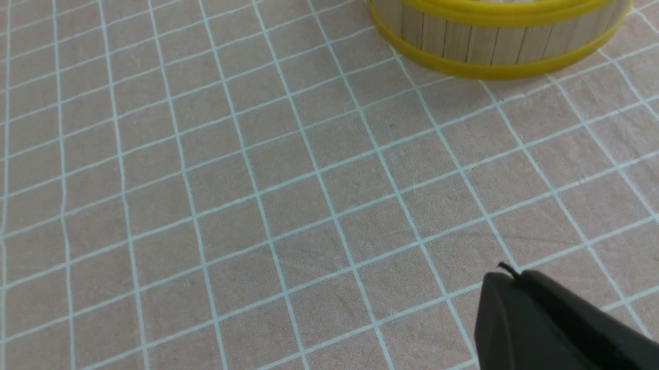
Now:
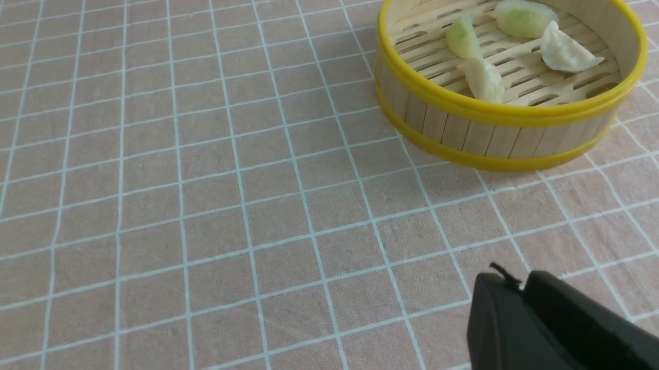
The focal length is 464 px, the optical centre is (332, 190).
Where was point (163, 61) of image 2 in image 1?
[143, 10]
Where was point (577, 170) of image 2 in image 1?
[591, 67]
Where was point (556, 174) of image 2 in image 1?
[568, 75]
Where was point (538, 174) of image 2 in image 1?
[549, 78]
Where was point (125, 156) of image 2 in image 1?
[119, 115]
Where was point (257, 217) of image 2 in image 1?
[259, 160]
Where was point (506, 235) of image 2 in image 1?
[518, 146]
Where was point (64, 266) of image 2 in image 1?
[77, 232]
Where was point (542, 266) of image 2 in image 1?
[559, 174]
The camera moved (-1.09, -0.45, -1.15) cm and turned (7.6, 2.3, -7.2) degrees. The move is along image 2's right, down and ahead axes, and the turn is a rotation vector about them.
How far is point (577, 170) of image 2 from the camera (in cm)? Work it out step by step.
In image 1: (591, 67)
Lens distortion: small
Without the rotation = (591, 67) rotated by (-7.6, -2.3, 7.2) degrees = (571, 163)
Disparity in y = 163 - 170 = -7 px, too small to triangulate
Depth: about 38.5 cm
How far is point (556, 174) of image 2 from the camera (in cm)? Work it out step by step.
In image 1: (568, 75)
Lens distortion: small
Without the rotation = (568, 75) rotated by (-7.6, -2.3, 7.2) degrees = (549, 168)
Disparity in x = 549 - 556 = -7 px, too small to triangulate
Depth: about 38.2 cm
